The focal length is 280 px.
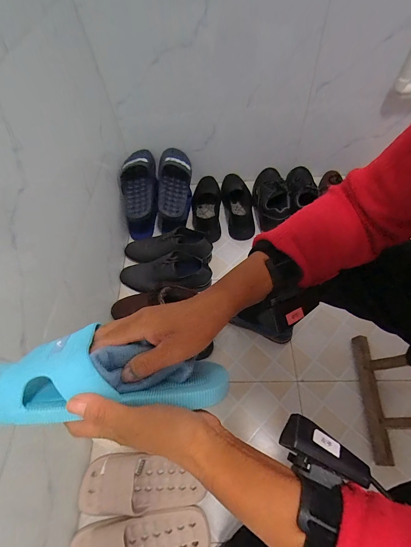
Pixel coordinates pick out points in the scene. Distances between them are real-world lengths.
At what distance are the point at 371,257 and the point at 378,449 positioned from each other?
52.7cm

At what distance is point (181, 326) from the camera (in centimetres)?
25.2

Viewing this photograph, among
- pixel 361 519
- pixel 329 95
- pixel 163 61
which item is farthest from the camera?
pixel 329 95

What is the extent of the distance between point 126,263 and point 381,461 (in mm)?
844

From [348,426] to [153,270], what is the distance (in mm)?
647

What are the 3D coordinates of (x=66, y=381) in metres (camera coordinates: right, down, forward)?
(-0.113, 0.088, 0.228)

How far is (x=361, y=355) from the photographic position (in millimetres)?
708

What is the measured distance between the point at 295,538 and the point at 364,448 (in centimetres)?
56.2

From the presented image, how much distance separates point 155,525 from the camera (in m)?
0.57

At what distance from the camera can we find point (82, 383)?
22.8 centimetres

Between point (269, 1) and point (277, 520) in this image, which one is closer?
point (277, 520)

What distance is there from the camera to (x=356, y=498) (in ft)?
0.68

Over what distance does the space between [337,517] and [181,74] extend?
1.04 metres

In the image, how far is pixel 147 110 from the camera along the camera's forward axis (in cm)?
88.6

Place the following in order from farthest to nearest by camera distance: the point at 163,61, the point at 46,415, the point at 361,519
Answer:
the point at 163,61
the point at 46,415
the point at 361,519

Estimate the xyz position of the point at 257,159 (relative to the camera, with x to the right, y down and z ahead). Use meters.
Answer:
(0.193, -0.424, 1.039)

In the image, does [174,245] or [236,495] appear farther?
[174,245]

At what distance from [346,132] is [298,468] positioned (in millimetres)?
1050

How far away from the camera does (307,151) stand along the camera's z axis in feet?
3.30

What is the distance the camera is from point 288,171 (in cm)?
105.6

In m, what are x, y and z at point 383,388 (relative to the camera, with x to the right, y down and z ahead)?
(0.459, 0.297, 0.719)

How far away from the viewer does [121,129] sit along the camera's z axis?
983mm

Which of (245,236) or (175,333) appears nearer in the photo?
(175,333)
